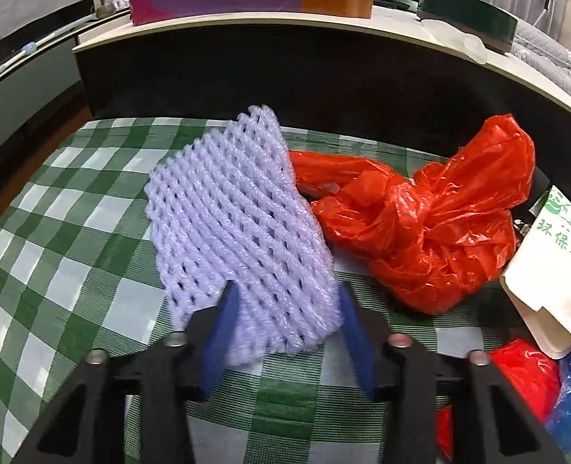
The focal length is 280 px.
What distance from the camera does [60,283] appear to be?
13.3 centimetres

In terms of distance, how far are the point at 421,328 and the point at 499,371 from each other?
67 mm

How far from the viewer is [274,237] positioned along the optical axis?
0.128m

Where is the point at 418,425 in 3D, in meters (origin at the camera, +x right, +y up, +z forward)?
(0.030, -0.044, 0.046)

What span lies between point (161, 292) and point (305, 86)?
0.176 meters

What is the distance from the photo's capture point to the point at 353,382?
0.111 meters

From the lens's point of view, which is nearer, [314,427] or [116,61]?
[314,427]

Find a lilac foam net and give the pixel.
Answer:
(235,230)

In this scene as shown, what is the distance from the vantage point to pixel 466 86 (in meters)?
0.155

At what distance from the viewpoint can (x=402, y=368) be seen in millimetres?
67

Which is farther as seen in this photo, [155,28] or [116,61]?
[116,61]

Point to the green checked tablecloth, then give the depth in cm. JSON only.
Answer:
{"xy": [64, 262], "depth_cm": 14.2}

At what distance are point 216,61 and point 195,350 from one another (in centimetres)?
20.7

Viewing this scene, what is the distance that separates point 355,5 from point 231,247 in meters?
0.211

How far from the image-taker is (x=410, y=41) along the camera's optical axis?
5.64 inches

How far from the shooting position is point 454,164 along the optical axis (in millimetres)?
107

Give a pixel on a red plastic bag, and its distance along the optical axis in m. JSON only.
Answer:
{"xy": [424, 230], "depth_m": 0.108}

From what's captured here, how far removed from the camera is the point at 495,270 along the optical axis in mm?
100

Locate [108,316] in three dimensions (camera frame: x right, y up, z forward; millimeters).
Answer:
(-97, -48, 125)

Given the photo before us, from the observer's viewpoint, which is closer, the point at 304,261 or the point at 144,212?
the point at 304,261
